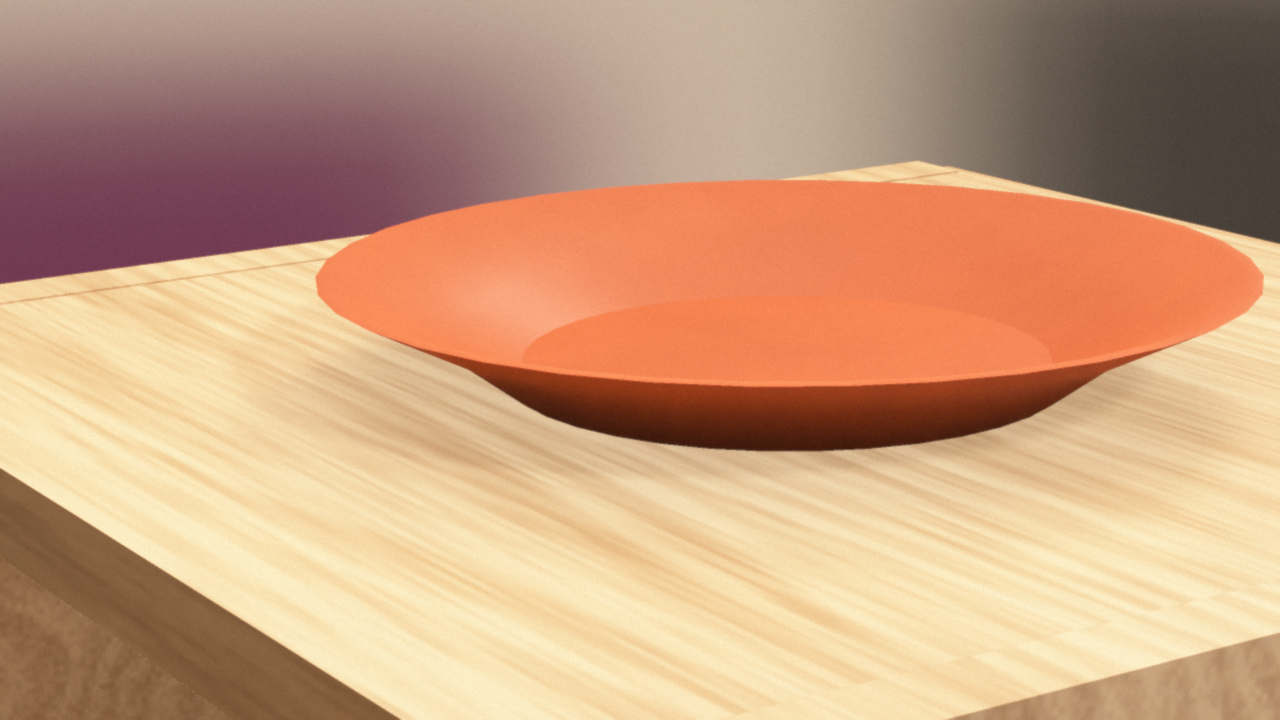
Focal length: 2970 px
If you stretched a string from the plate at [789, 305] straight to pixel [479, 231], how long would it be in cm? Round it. roughly 7 centimeters
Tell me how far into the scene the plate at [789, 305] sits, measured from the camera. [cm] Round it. roughly 62 centimeters
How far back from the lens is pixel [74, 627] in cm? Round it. roughly 67 centimeters
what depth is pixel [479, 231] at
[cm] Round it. roughly 62 centimeters
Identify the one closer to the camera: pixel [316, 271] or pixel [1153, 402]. pixel [1153, 402]
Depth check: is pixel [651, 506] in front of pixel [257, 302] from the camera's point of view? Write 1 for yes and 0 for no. 1
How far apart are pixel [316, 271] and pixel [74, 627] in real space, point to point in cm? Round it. roughly 10 centimeters
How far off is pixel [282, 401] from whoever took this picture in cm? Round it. roughly 56 centimeters
